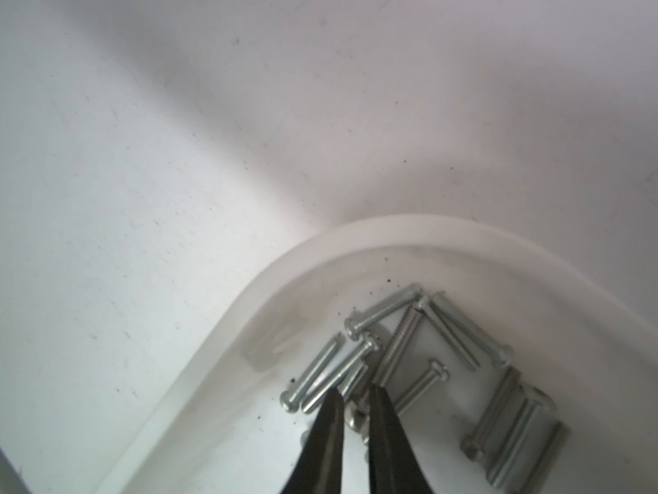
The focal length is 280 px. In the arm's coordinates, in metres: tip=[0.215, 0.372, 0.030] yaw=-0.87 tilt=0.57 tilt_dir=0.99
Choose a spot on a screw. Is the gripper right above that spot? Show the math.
Screw: pixel (292, 397)
Where the gripper would land: (357, 383)
Error right in the picture ≈ -0.027 m
Error up in the picture ≈ -0.007 m
Picture right, in the arm's axes = (cos(yaw), sin(yaw)) = (cos(-0.87), sin(-0.87)) = (0.645, -0.764)
Picture up, in the arm's axes = (-sin(yaw), cos(yaw)) = (0.764, 0.645)
Move = error right × picture right + error up × picture up = -0.027 × (0.645, -0.764) + (-0.007) × (0.764, 0.645) = (-0.023, 0.016) m
Target = tip + move = (0.215, 0.372) + (-0.023, 0.016) = (0.192, 0.388) m
Length of the move = √((-0.023)² + 0.016²) = 0.028 m
Lined up (within 0.02 m)? 0.028 ≥ 0.02, so no
